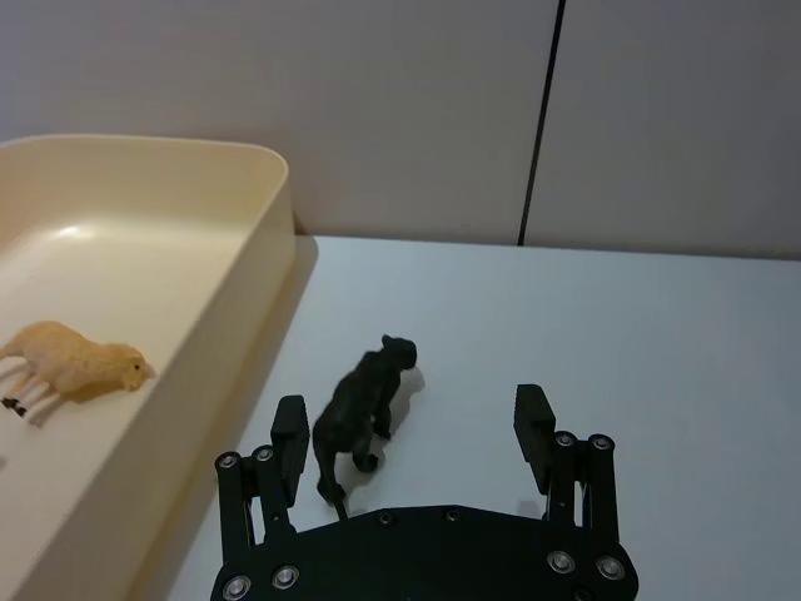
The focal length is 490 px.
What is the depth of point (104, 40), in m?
0.33
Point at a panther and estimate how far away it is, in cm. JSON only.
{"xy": [357, 417], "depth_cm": 22.7}
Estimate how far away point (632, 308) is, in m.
0.34
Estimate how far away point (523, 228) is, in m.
0.39
